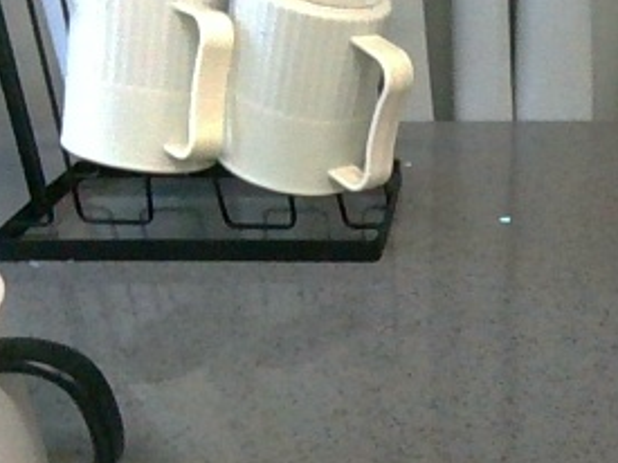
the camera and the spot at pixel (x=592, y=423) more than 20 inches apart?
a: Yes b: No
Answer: b
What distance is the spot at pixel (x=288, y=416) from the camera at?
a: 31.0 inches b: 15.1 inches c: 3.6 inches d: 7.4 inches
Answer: b
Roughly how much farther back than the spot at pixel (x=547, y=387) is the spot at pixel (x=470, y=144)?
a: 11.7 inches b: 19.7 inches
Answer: a
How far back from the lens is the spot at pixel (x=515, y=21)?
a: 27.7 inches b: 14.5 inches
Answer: a
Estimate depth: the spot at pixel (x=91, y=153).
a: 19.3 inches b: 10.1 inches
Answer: a
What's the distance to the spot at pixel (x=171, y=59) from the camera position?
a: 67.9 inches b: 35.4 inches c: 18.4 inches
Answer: c
